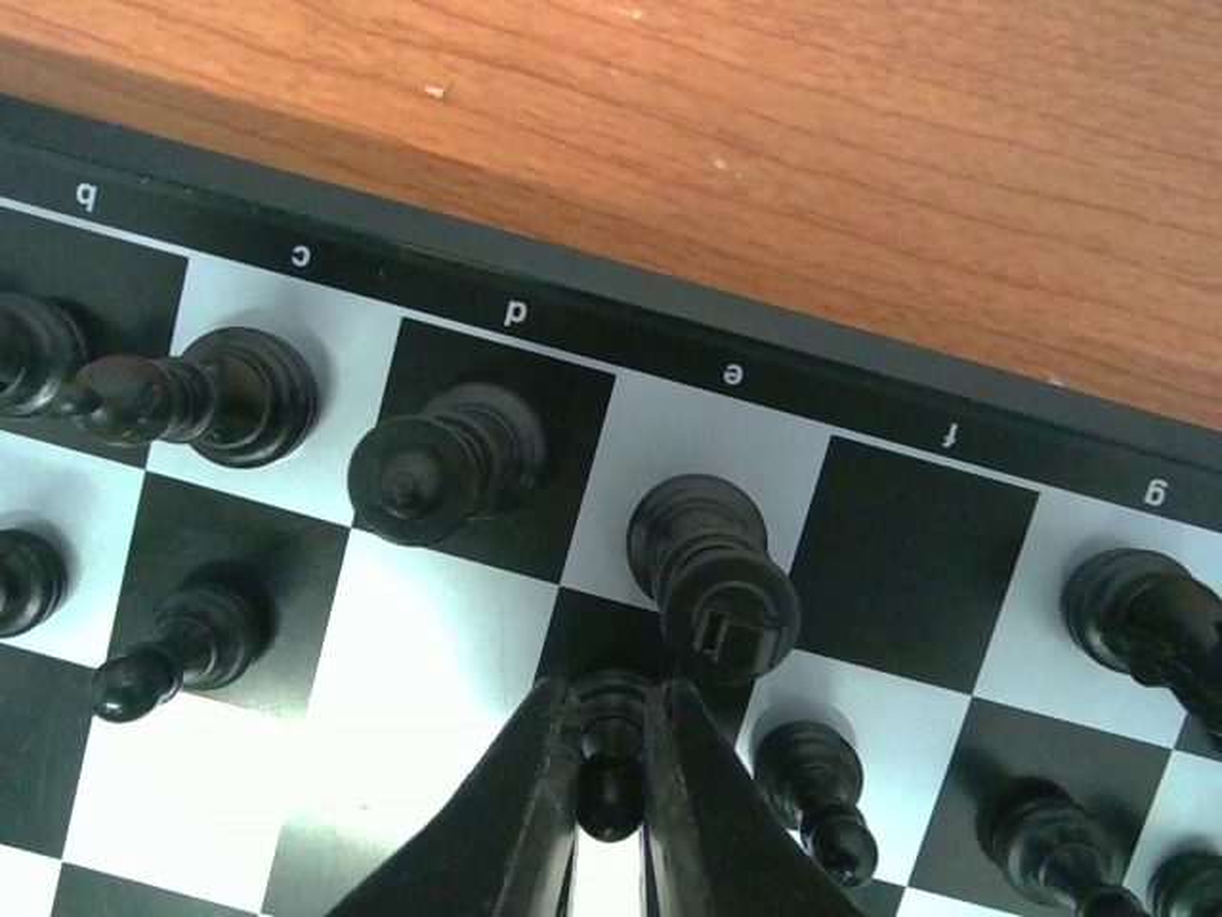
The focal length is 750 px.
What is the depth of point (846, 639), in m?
0.109
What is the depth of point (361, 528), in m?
0.109
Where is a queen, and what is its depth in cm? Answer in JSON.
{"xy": [442, 461], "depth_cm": 6.9}
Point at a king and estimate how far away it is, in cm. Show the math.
Pixel: (716, 575)
Edges: (656, 606), (767, 551)
Span in pixels = sqrt((767 - 656)^2 + (606 - 551)^2) = 124 px
Physical span ≈ 1.2 cm
Depth = focal length * physical span / span in pixels = 750 * 1.2 / 124 = 7.3 cm
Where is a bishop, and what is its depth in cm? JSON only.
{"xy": [216, 392], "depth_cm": 8.9}
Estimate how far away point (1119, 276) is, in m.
0.120
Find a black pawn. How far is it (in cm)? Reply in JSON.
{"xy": [608, 730], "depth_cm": 9.8}
